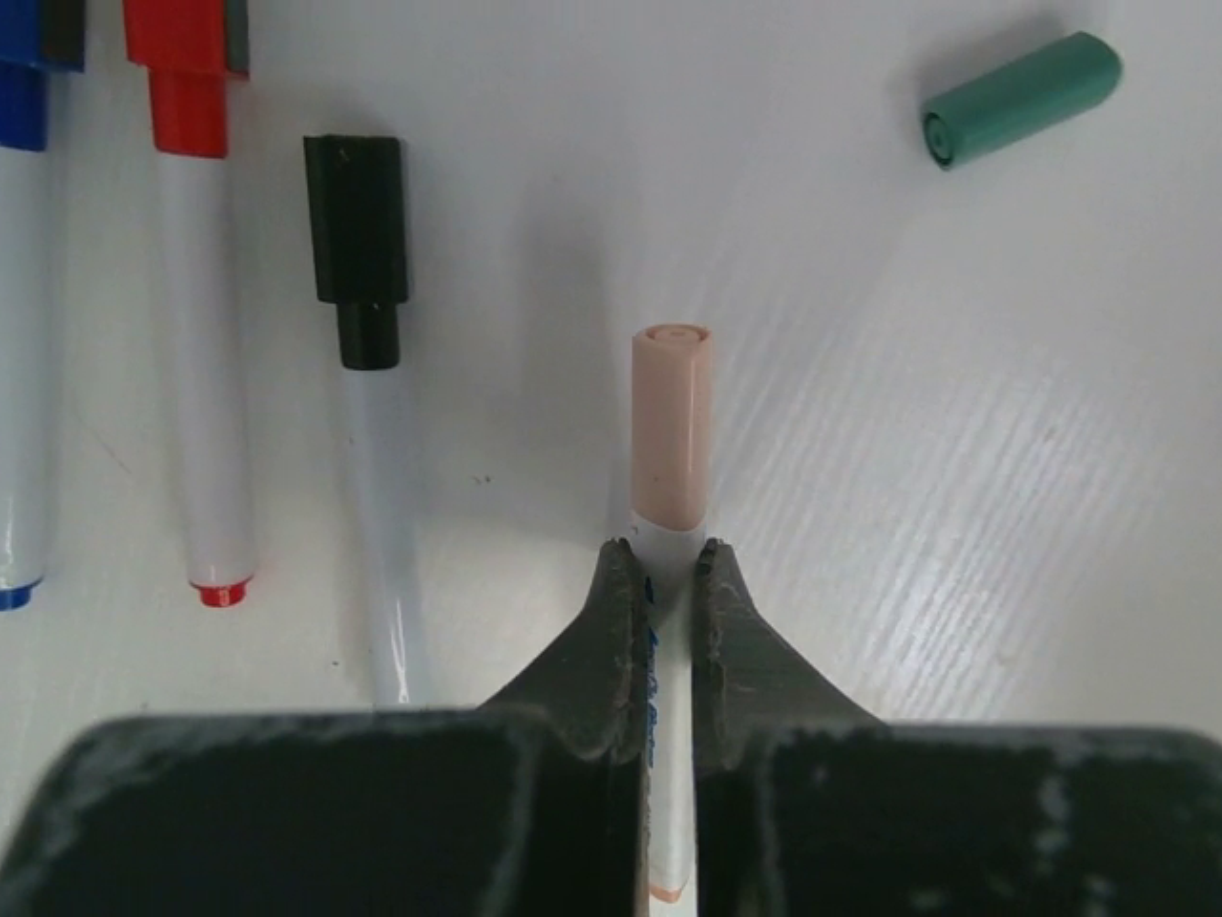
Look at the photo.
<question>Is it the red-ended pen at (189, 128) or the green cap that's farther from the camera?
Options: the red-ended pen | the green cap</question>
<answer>the green cap</answer>
